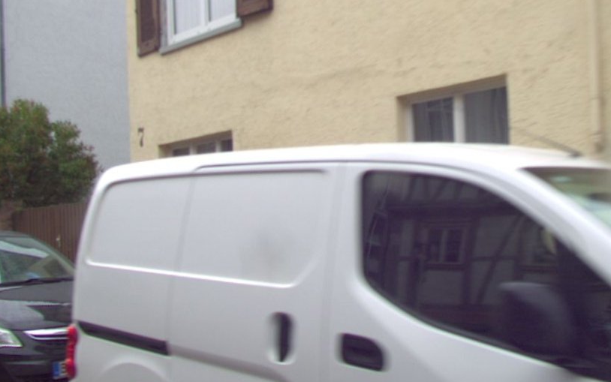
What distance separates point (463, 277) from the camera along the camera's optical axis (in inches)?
117

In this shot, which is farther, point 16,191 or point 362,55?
point 16,191

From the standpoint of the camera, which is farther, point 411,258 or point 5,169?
point 5,169

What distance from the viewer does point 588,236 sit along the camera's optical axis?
6.99ft

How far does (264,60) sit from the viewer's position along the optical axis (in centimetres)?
954

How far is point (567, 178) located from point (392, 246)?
0.78 meters

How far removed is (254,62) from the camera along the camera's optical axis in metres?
9.73

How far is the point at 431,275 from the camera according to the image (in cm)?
305

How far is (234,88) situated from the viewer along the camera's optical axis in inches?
392

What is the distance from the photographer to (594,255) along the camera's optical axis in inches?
84.5

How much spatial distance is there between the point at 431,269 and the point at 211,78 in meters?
7.68

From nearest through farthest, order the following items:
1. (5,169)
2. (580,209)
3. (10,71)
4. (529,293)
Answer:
(580,209)
(529,293)
(5,169)
(10,71)

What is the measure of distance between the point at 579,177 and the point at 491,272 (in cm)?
71

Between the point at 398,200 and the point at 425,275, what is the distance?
50 centimetres

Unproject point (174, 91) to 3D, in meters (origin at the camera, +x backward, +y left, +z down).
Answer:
(-10.96, 1.86, -1.38)

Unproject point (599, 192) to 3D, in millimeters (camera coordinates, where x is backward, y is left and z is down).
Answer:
(-2192, -880, 3)

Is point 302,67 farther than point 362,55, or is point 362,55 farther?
point 302,67

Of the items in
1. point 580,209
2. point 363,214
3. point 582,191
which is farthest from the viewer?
point 363,214

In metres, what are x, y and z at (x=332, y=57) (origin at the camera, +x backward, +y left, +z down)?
(-8.74, -0.33, -1.50)

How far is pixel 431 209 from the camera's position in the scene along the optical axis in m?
2.57

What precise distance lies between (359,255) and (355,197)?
214mm

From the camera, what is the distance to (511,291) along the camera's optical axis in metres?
3.49

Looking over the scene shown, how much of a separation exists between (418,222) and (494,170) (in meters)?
0.30
